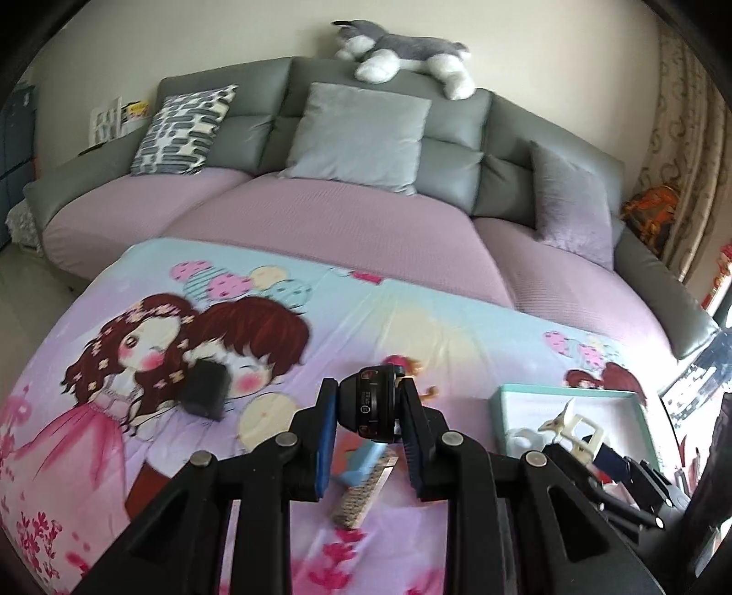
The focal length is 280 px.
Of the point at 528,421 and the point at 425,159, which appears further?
the point at 425,159

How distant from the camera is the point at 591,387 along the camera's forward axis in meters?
0.316

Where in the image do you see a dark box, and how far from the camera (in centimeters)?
[206,389], 22.0 centimeters

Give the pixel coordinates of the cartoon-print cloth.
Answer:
(137,458)

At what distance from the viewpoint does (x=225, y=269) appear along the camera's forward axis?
1.248ft

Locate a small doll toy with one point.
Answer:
(407, 366)

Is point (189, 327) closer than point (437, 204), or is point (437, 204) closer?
point (189, 327)

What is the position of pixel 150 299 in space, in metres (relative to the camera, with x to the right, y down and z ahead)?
(-0.292, -0.022, 0.301)

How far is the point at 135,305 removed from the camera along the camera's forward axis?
0.939 ft

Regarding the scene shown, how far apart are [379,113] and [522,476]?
940mm

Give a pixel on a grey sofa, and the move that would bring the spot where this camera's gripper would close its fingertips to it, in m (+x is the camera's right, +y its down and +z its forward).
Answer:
[458, 151], offset (0.334, -0.619, 0.712)

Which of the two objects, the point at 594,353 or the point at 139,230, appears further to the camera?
the point at 139,230

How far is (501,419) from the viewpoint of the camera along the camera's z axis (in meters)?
0.247

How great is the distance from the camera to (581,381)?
12.69 inches

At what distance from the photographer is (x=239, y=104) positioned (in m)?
0.785

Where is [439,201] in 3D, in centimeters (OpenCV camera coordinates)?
(24.6, -37.5, 85.1)

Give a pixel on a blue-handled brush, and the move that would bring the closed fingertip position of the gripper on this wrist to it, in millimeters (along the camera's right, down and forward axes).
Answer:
(361, 478), offset (-2, 89, 58)

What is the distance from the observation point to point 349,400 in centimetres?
11.2

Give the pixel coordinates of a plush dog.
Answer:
(403, 55)

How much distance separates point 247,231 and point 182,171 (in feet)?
1.908

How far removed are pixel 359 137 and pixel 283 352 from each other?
0.713 meters

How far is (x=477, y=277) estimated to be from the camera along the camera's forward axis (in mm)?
519

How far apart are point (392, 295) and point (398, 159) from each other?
21.94 inches
